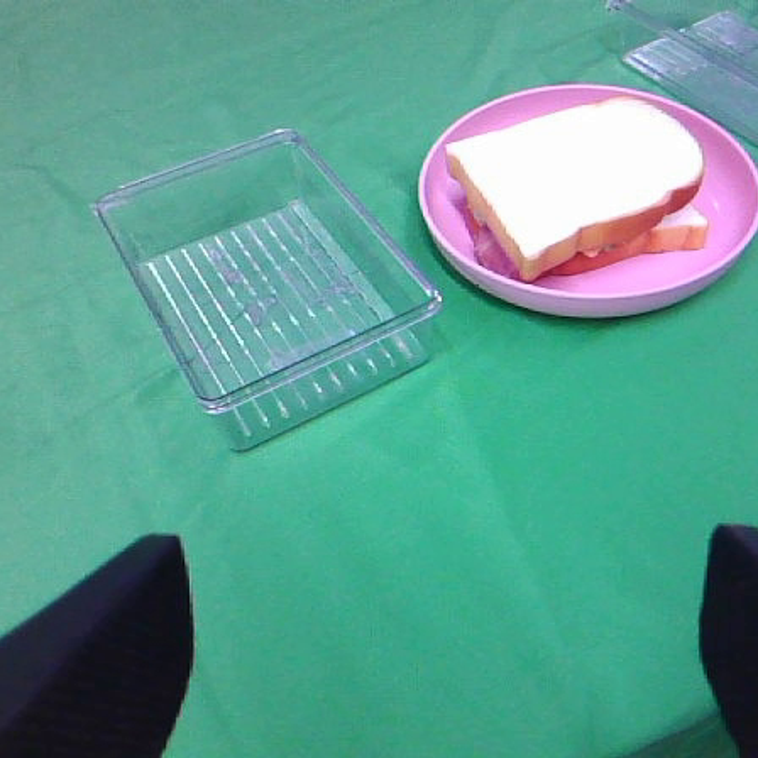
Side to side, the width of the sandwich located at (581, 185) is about six inches.
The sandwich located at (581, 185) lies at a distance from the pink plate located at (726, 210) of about four inches.
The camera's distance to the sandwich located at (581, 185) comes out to nineteen inches.
